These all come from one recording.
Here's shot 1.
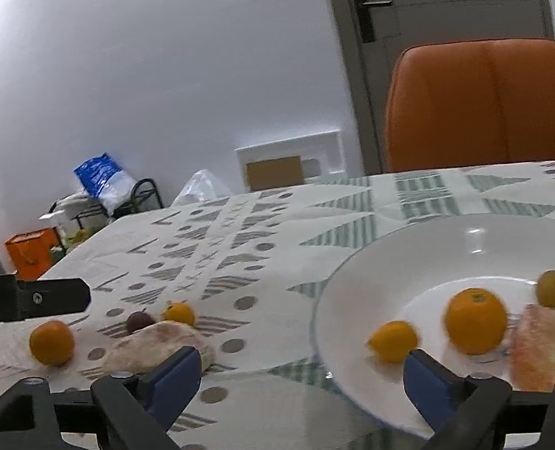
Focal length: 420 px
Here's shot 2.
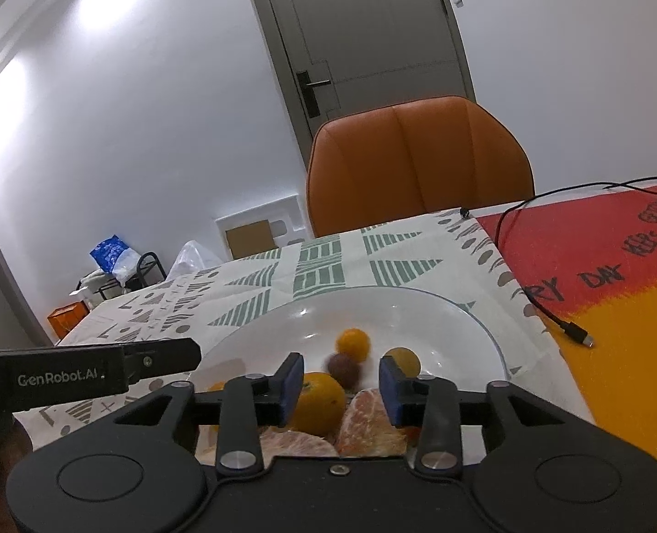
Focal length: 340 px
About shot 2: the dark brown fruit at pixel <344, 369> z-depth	20.8 cm
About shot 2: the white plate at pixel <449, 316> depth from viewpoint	21.3 cm
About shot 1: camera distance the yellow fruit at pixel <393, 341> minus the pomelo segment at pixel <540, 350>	3.8 cm
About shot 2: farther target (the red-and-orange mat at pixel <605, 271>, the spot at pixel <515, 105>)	The spot at pixel <515, 105>
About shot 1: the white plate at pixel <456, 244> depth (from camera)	28.8 cm
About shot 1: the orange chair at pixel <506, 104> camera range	69.1 cm
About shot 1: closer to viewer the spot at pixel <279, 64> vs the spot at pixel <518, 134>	The spot at pixel <518, 134>
